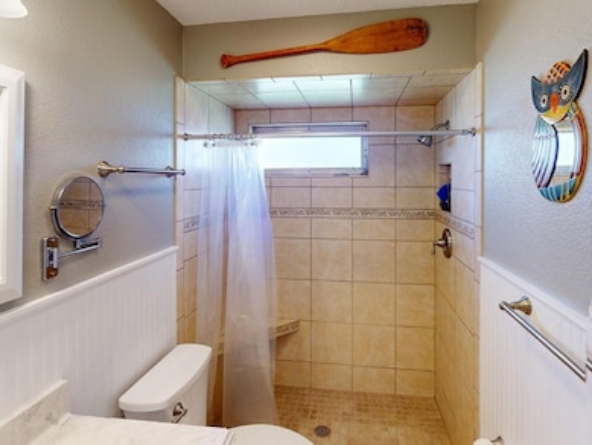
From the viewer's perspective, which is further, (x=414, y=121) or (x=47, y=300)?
(x=414, y=121)

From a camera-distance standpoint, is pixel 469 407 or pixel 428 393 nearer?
pixel 469 407

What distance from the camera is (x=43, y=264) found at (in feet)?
3.41

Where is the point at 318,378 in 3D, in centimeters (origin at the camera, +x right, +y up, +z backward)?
(18, -108, -261)

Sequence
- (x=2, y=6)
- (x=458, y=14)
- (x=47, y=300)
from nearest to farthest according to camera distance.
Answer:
(x=2, y=6) < (x=47, y=300) < (x=458, y=14)

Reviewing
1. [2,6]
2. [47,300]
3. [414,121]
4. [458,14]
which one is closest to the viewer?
[2,6]

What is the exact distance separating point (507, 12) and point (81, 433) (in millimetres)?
1911

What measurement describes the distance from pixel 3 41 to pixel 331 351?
7.94 feet

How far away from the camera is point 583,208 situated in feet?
2.59

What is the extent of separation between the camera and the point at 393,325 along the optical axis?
2.46 meters

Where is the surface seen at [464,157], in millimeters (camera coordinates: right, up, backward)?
(862, 344, -1652)

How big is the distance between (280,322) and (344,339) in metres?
0.47

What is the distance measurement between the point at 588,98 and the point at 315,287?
202cm

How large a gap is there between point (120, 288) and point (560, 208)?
1.48 metres

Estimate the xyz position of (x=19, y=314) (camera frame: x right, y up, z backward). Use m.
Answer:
(-0.73, -0.23, -0.96)

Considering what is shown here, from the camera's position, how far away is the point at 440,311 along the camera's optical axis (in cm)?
223

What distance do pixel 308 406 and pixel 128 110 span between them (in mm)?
2160

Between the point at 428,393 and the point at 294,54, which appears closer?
the point at 294,54

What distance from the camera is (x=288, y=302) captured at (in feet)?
8.51

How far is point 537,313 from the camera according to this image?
1.03 m

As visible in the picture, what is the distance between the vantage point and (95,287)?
1232mm

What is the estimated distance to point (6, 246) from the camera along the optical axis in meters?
0.91

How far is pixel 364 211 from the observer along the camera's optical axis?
7.87 feet
